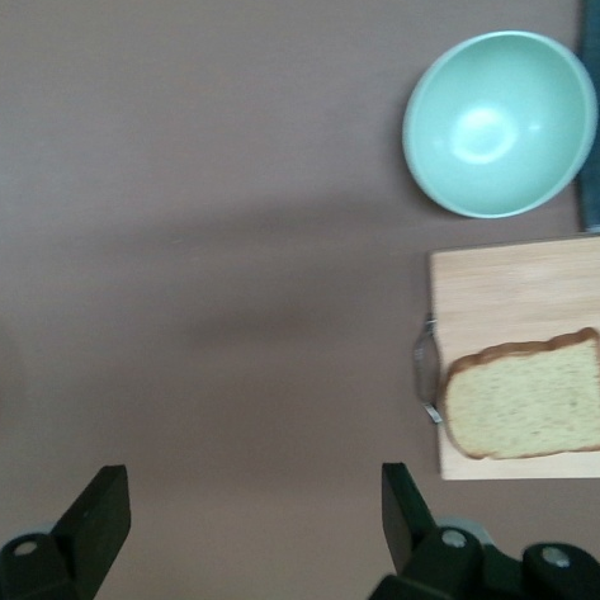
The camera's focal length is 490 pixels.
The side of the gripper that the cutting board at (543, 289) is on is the right.
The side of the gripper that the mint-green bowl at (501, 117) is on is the right.
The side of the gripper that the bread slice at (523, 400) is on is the right.
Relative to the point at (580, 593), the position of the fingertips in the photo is higher.
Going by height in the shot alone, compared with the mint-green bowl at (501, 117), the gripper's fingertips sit lower.
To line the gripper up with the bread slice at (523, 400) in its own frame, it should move 23cm right and 7cm down.
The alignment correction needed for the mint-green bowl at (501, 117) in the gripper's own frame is 19cm right and 18cm up.
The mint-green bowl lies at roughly 40cm from the camera.
